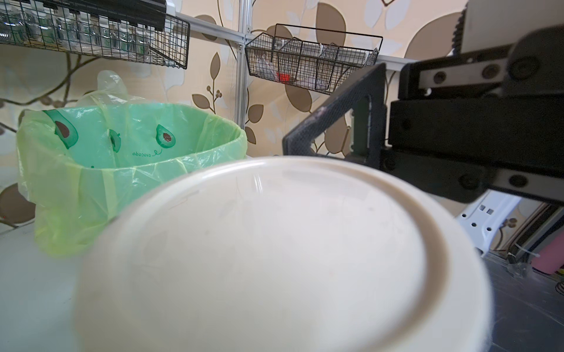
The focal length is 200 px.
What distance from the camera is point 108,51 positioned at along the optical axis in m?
0.344

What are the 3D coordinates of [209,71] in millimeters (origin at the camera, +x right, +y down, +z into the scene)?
(-257, -347, 701)

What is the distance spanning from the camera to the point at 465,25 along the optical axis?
0.107 m

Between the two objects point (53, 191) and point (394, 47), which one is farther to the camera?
point (394, 47)

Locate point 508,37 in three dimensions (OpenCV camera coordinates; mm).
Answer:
(110, -62, 95)

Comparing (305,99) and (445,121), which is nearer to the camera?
(445,121)

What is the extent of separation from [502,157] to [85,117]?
44.0 cm

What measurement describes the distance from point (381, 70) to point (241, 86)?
80.4 centimetres

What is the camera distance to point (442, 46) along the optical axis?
1.672 feet

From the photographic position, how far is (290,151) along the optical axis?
10.0 centimetres

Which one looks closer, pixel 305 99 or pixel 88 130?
pixel 88 130

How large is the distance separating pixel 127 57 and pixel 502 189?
1.724ft

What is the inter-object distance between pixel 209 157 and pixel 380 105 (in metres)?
0.181

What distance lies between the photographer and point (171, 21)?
1.247 feet

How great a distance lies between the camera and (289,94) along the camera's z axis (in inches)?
30.09

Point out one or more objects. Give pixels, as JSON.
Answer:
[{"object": "lid", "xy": [274, 259]}]

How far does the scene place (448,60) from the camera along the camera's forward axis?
0.112 metres

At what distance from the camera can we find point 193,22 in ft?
1.886
